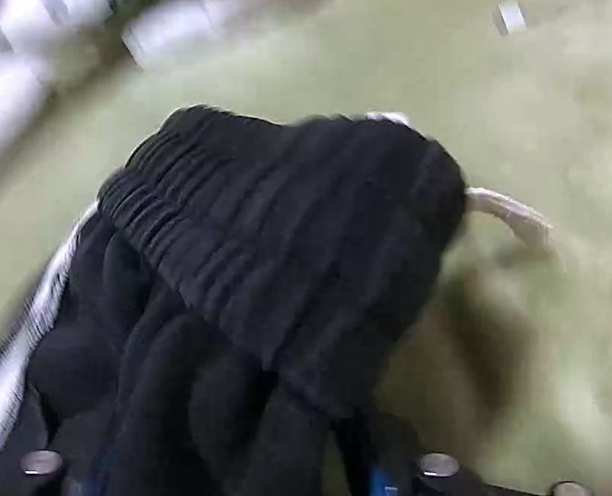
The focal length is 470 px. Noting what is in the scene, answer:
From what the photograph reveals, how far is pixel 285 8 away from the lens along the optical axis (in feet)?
1.355

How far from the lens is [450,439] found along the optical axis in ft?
0.428

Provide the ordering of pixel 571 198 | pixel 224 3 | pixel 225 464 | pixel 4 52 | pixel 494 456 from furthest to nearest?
1. pixel 4 52
2. pixel 224 3
3. pixel 571 198
4. pixel 494 456
5. pixel 225 464

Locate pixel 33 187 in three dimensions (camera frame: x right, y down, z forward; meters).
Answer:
(-0.268, -0.062, 0.409)

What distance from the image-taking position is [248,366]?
0.332 ft

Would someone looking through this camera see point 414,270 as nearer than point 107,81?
Yes

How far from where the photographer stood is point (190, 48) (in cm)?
45.0

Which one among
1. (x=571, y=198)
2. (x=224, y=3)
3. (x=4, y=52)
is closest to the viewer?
(x=571, y=198)

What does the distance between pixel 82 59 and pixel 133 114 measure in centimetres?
17.7

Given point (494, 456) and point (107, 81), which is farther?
point (107, 81)

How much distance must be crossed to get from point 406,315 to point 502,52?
20.8 centimetres

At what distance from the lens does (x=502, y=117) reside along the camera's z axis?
0.205 meters

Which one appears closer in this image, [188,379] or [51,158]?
[188,379]

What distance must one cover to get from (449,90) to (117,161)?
0.257 meters

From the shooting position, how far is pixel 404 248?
10.2 centimetres

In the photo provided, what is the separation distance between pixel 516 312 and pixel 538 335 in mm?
12

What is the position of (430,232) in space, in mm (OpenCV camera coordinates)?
(28, -4, 105)

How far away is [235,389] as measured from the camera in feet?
0.325

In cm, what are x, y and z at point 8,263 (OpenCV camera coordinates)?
(-24.3, 1.2, 33.2)

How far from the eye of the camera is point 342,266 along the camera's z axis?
3.97 inches

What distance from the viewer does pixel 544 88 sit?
0.206 m

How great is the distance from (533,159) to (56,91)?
1.763 feet

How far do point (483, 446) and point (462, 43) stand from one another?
0.231 m
